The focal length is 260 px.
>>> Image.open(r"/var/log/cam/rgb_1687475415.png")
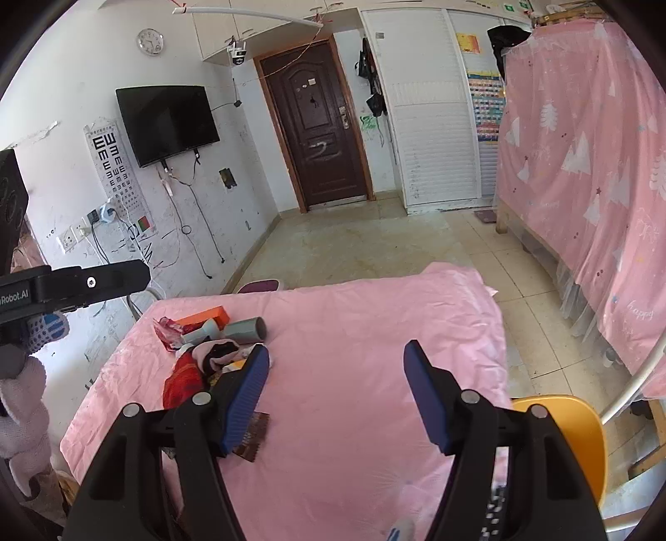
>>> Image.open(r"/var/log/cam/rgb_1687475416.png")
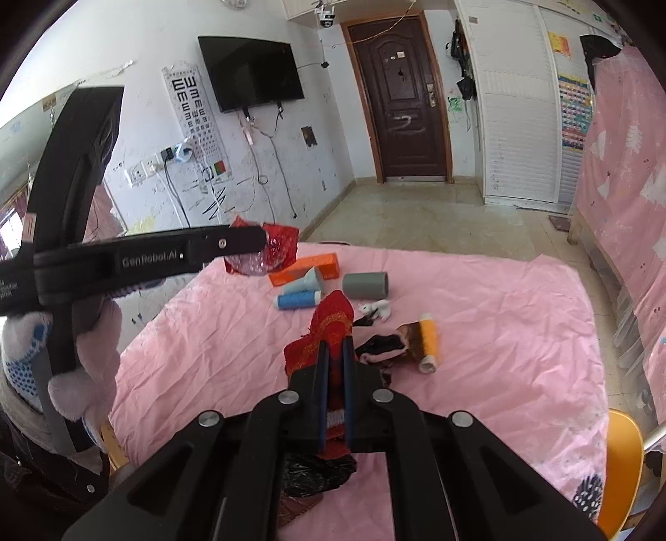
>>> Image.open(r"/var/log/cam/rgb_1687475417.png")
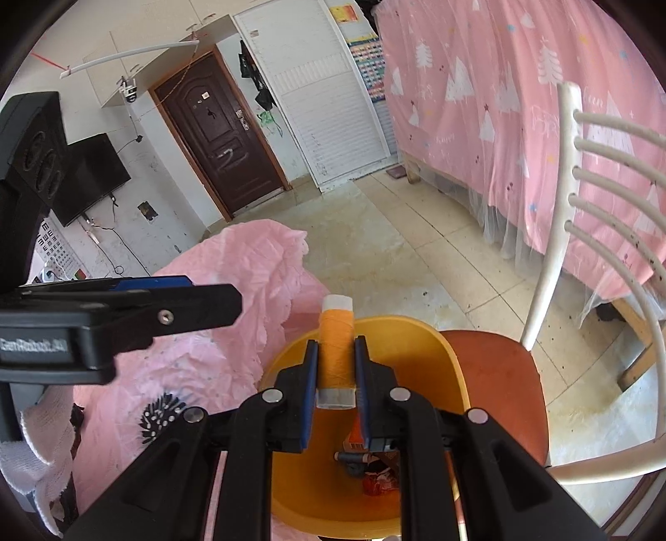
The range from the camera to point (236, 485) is 4.1 centimeters.
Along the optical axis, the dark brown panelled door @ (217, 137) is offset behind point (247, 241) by 201.1 centimeters.
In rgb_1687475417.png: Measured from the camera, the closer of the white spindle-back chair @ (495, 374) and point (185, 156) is the white spindle-back chair @ (495, 374).
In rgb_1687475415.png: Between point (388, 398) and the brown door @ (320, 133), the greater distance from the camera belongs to the brown door @ (320, 133).
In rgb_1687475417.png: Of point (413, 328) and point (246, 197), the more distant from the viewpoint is point (246, 197).
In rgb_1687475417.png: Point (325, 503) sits 25.7 centimeters from the camera.
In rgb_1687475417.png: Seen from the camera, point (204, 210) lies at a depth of 276.2 centimeters.
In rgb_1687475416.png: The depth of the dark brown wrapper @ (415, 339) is 20.3 centimeters.
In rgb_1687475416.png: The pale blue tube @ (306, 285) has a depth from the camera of 29.2 centimeters.
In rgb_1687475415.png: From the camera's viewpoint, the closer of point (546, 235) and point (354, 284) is point (354, 284).
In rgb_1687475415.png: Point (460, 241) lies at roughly 174.6 centimeters from the camera.
